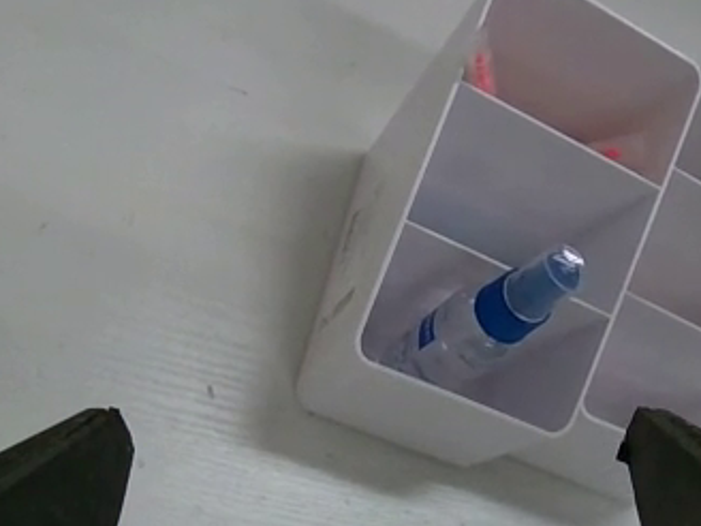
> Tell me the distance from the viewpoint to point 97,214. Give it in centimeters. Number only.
35.3
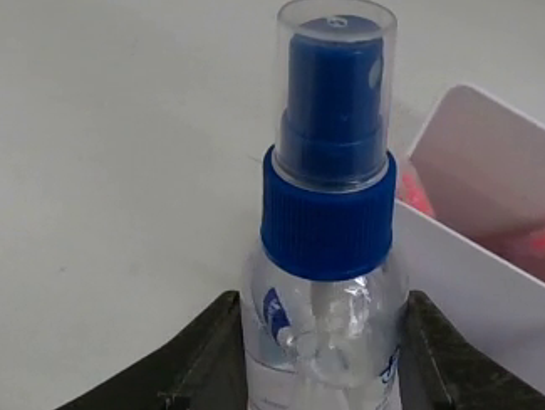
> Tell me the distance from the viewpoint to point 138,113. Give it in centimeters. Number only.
36.8
